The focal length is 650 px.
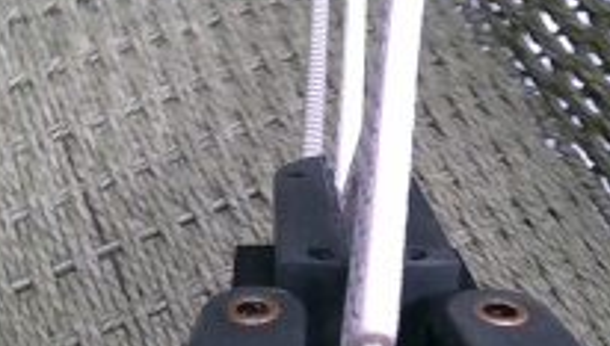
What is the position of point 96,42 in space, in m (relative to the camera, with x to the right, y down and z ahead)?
(-0.078, -0.048, 0.243)

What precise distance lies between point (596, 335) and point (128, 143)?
0.175 meters

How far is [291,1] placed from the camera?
0.868 feet

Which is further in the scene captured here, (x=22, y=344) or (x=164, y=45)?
(x=164, y=45)

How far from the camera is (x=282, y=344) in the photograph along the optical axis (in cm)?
7.1

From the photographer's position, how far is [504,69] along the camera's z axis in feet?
0.861

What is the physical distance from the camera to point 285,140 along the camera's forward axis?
0.774 feet

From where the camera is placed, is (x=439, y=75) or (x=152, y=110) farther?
(x=439, y=75)

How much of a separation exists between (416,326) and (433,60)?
0.622ft

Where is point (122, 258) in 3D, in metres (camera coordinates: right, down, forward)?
(-0.059, 0.028, 0.208)

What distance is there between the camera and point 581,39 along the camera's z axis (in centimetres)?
22.7

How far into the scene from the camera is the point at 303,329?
74 mm

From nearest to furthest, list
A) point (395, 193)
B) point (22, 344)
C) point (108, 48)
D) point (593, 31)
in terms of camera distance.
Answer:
point (395, 193) < point (22, 344) < point (593, 31) < point (108, 48)

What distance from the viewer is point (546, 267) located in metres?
0.226

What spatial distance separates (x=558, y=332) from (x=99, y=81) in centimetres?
20.0

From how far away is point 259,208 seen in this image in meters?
0.223

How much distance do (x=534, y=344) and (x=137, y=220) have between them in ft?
0.541
